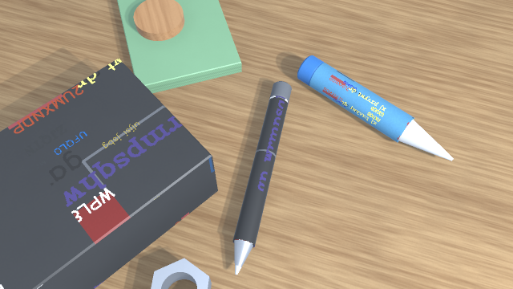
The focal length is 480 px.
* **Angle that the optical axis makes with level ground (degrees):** 60°
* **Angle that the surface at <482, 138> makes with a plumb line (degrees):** 90°
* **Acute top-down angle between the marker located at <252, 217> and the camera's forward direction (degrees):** 13°
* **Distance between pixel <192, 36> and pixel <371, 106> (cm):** 12 cm
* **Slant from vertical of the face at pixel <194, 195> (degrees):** 0°
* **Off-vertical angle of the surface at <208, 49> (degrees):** 90°
